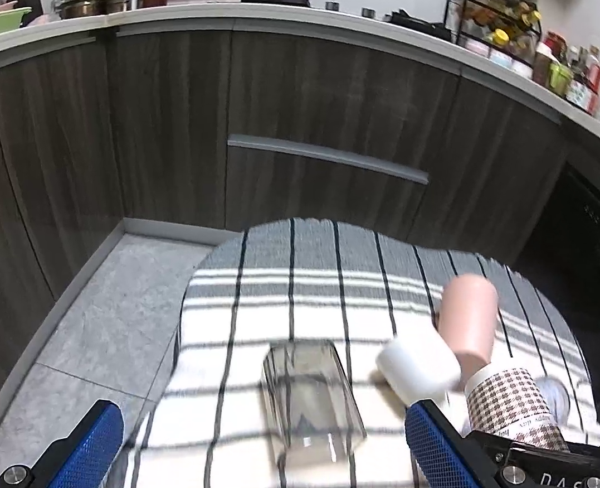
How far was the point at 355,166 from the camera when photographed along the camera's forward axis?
968 millimetres

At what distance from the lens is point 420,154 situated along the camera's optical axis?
92.1 cm

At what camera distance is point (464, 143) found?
877mm

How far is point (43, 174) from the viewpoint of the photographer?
0.66 meters

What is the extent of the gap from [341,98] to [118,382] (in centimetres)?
94.4

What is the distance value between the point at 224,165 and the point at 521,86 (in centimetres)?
90.2

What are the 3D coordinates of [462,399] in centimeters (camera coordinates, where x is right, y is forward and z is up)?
(17.9, 31.0, -15.6)

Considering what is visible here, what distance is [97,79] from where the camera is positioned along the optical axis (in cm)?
78.8

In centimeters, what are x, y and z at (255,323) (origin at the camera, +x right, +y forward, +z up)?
(-4.6, 35.0, -8.2)

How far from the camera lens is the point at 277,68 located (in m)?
0.82

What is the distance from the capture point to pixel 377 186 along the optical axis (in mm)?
996

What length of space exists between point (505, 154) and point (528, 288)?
544 mm

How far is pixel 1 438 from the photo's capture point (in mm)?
503

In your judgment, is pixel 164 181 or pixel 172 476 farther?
pixel 164 181

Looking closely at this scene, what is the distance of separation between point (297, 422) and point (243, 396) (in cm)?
7.4

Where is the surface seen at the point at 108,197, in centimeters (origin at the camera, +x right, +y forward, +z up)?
(-62.1, 100.2, 17.7)

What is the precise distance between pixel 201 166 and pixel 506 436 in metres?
1.02

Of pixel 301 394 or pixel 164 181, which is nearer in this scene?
pixel 301 394

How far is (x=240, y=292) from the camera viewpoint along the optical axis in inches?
15.08

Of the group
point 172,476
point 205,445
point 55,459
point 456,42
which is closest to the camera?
point 55,459

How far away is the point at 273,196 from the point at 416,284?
679 millimetres

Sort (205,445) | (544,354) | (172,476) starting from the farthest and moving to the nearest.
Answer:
(544,354) → (205,445) → (172,476)
